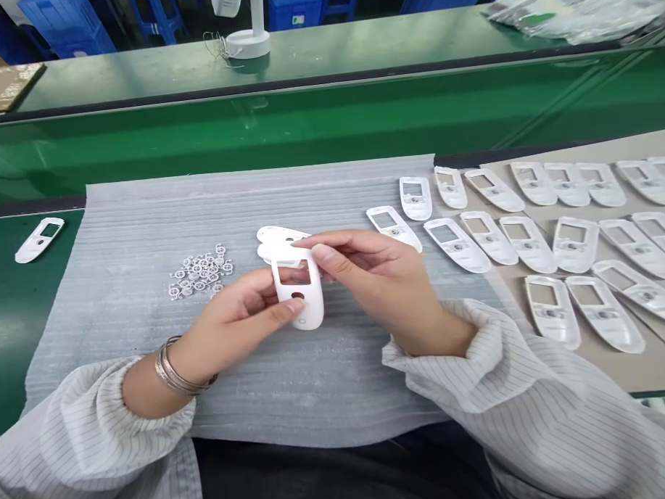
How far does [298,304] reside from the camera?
177 mm

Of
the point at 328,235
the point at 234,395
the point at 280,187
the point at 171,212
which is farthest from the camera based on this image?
the point at 280,187

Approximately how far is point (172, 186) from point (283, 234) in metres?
0.194

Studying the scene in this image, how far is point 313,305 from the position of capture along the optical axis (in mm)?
185

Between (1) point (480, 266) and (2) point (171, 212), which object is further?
(1) point (480, 266)

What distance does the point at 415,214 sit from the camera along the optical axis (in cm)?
35.0

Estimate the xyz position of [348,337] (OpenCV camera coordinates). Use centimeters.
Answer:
(1.4, 11.6, 24.4)

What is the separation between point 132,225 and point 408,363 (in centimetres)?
36.5

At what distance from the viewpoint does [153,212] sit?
0.264 meters

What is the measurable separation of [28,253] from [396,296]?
1.463 ft

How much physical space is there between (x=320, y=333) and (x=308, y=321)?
69 millimetres

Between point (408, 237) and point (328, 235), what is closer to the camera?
point (328, 235)

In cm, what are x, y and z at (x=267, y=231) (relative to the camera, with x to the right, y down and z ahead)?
(-8.1, -3.1, 28.4)

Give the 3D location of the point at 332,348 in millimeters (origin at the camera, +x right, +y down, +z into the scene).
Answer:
(-1, 130, 236)

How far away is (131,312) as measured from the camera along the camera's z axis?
0.208 meters

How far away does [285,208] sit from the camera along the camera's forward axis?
319mm

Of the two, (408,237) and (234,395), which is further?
(408,237)

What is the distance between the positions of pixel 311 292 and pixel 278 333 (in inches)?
4.25

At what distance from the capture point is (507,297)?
1.074 feet

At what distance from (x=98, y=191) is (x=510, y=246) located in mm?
557

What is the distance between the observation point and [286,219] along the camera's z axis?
0.310 metres

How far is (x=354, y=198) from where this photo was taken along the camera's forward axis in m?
0.348

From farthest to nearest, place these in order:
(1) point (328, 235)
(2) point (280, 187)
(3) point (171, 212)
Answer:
1. (2) point (280, 187)
2. (3) point (171, 212)
3. (1) point (328, 235)
